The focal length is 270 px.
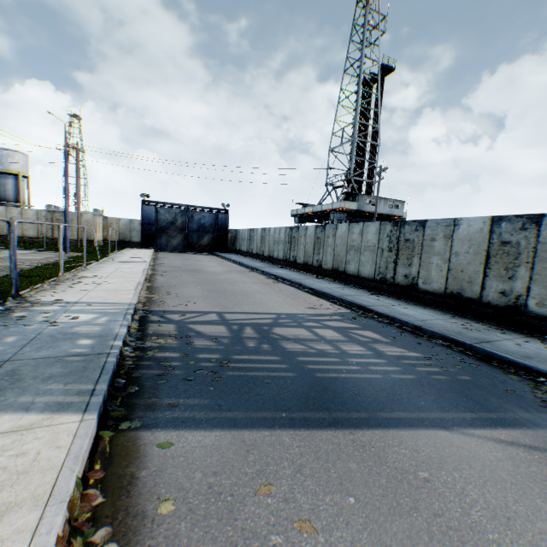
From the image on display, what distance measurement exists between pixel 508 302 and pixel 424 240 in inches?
144

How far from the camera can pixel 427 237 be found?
1101cm

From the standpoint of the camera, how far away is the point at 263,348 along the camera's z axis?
5.90m

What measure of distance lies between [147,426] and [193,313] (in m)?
5.02

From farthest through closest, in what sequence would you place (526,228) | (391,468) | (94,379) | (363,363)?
(526,228) > (363,363) > (94,379) > (391,468)

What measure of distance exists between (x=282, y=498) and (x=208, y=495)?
67 cm

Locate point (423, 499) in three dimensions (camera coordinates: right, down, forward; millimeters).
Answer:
(1408, 2121, 2566)

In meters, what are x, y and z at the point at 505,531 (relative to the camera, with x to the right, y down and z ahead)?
(1.97, 2.19, 2.32)

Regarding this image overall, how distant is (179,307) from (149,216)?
1183 inches

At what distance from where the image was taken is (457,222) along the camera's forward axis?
9.91 meters

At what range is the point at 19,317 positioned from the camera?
591 cm

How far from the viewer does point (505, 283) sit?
850cm

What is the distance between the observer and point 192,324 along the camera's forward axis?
7148 millimetres

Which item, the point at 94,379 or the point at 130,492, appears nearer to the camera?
the point at 130,492

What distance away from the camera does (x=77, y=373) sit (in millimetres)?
3945

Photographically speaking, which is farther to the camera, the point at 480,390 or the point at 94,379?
the point at 480,390

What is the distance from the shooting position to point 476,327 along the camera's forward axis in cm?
810

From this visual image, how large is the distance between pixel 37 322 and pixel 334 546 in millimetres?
6796

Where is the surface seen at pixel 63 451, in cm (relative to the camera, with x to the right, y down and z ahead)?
(-197, 167, 257)

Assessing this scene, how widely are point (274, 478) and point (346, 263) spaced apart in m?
13.9

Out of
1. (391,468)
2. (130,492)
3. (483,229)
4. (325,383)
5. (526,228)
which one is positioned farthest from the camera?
(483,229)

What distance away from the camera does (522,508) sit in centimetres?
254
